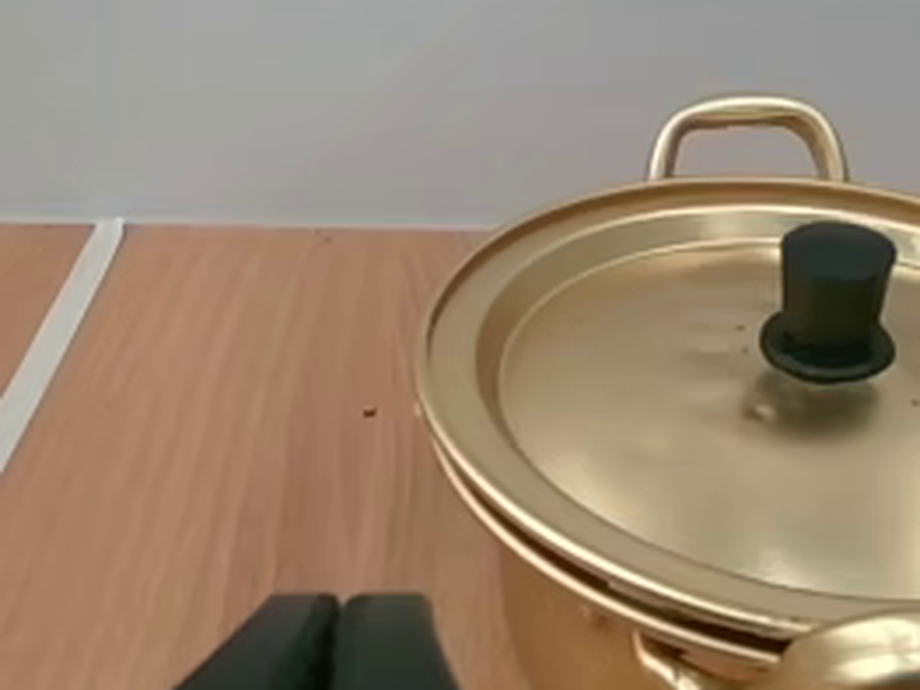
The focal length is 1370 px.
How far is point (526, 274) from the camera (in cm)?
31.7
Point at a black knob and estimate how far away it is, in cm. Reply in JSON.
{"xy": [834, 299], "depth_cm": 26.8}
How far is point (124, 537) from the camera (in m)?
0.350
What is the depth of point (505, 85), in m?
0.472
